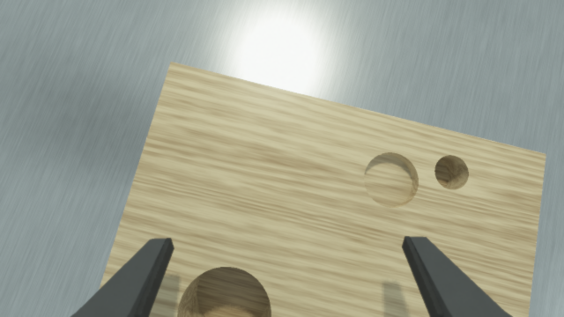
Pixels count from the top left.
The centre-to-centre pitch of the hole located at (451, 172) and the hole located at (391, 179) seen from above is 1.2 in.
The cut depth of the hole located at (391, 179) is 0.3 in.
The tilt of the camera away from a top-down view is 9 deg.
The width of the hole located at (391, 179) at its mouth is 1.0 in.
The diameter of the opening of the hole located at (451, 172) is 0.7 in.
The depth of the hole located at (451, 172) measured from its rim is 0.7 in.
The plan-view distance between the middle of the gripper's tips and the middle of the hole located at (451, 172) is 3.4 in.
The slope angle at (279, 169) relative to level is 0 deg.
